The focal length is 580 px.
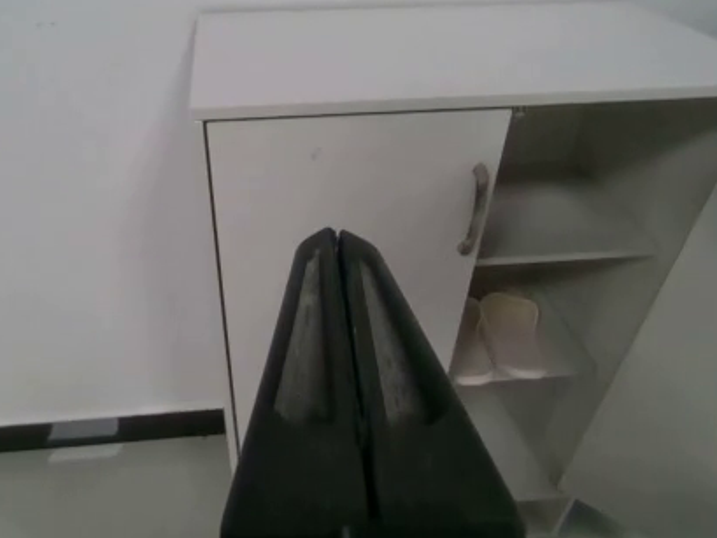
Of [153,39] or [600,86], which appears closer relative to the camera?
[600,86]

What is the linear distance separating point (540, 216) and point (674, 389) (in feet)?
0.84

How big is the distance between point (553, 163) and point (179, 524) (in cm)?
80.7

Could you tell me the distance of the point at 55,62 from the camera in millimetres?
606

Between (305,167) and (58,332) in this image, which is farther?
(58,332)

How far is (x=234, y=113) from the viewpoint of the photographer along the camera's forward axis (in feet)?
1.41

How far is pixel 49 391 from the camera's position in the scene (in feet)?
3.05

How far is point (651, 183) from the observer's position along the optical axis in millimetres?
673

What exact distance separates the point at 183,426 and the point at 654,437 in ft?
2.45

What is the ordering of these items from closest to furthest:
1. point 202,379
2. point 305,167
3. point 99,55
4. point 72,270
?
1. point 305,167
2. point 99,55
3. point 72,270
4. point 202,379

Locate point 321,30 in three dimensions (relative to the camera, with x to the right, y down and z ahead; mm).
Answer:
(-38, -241, 578)

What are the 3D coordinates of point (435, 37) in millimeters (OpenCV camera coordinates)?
(74, -226, 572)

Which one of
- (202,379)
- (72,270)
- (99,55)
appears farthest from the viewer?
(202,379)

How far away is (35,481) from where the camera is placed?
0.94 m

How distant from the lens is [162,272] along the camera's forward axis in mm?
815

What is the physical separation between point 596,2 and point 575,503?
31.51 inches

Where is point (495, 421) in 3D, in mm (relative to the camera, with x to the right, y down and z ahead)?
(221, 251, 969)

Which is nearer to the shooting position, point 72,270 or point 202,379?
point 72,270

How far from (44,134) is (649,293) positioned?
2.397 feet

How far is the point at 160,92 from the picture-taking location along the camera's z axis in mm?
653

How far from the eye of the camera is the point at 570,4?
0.69 m

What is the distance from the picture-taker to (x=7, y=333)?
0.83m

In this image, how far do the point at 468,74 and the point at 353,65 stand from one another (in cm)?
9.8
